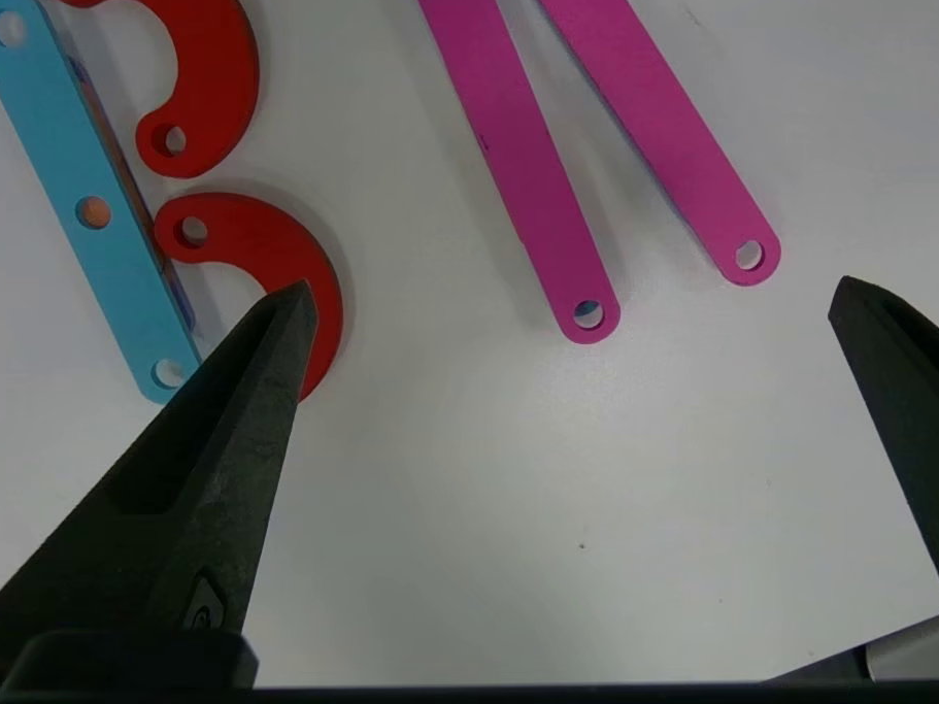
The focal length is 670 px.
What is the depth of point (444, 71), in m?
0.197
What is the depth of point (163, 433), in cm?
8.4
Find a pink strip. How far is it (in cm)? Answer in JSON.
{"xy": [540, 233], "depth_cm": 20.2}
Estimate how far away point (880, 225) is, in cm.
21.7
